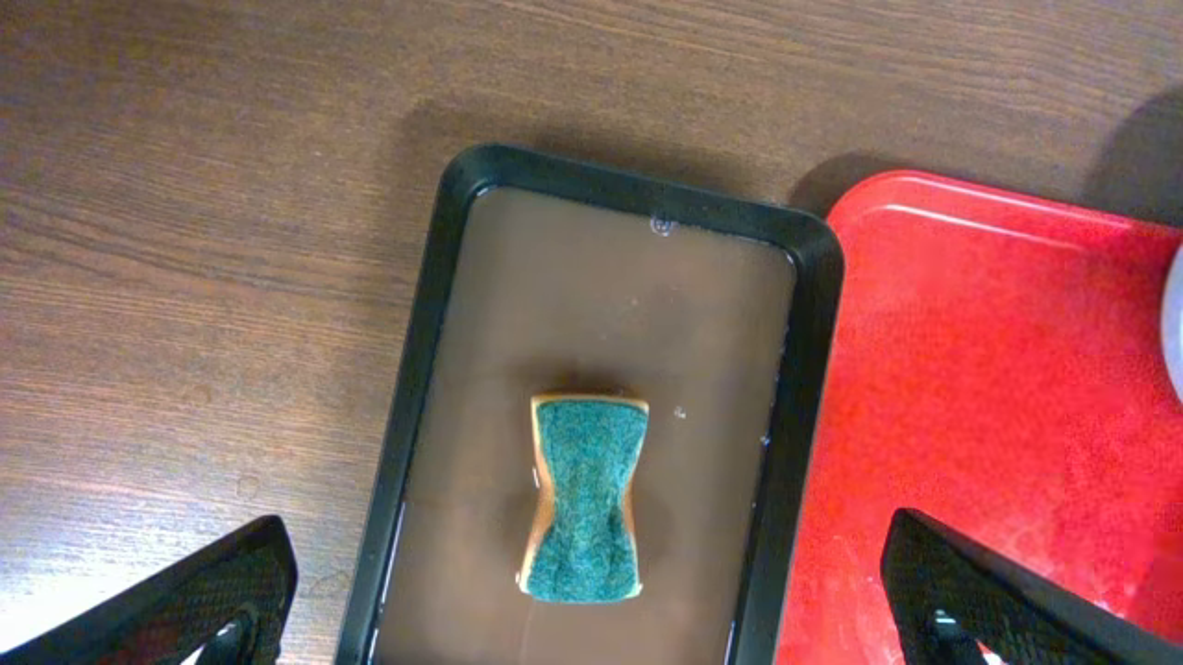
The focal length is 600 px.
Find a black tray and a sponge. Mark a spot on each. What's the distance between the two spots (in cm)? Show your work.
Black tray: pixel (411, 370), depth ≈ 27.2 cm
Sponge: pixel (590, 497), depth ≈ 26.9 cm
Difference across the image ≈ 9.9 cm
Depth difference = 27.2 - 26.9 = 0.3 cm
Distance = √(difference across the image² + depth difference²) = √(9.9² + 0.3²) = 9.9 cm
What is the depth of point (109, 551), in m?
0.282
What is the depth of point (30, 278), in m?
0.289
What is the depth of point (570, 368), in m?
0.301
